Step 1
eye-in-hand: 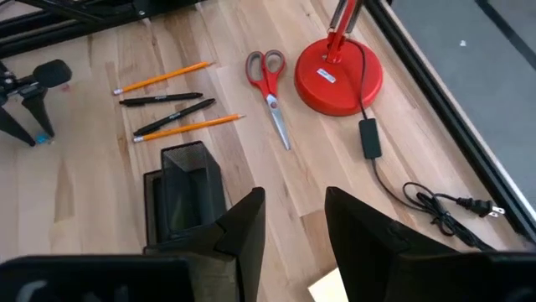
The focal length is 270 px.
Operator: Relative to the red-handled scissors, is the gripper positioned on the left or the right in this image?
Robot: right
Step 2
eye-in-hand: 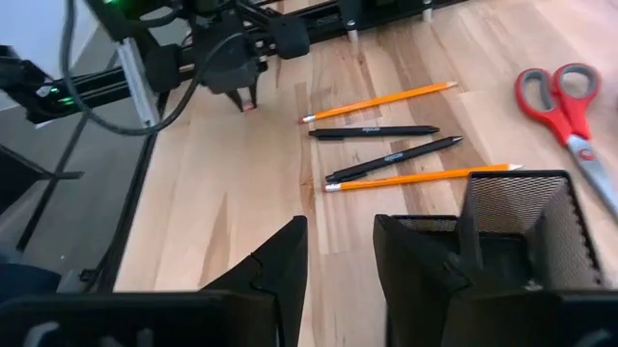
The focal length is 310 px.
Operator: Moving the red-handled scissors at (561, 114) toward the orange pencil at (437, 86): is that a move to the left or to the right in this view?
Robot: left
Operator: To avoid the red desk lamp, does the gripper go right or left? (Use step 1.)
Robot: left
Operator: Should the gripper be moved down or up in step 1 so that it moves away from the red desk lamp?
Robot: down
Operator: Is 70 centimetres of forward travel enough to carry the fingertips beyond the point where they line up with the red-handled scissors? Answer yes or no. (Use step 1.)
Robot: yes
